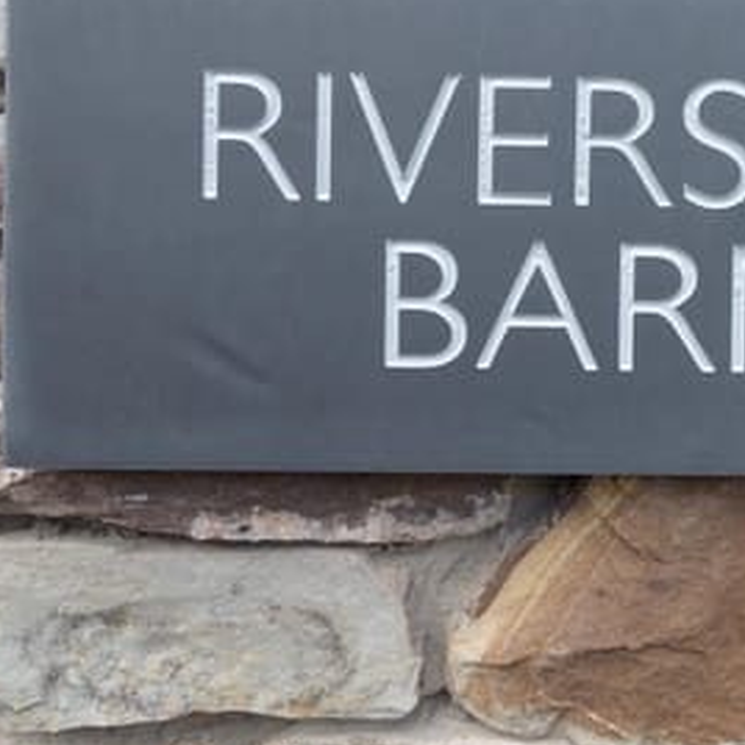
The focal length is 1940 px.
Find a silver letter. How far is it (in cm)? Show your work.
Position in the image: (504, 140)
Endpoints: (501, 204), (507, 79)
Size in the image = sqrt((507 - 501)^2 + (204 - 79)^2) = 125 px
Real size: about 4.1 cm
Distance from the camera = focal length * real size / size in the image = 1940 * 4.1 / 125 = 63.6 cm
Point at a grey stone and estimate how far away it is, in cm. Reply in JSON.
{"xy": [182, 635], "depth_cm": 67.0}
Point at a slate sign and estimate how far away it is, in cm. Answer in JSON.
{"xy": [607, 223], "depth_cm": 64.2}
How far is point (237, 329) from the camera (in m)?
0.64
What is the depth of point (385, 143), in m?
0.64
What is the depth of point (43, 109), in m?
0.64
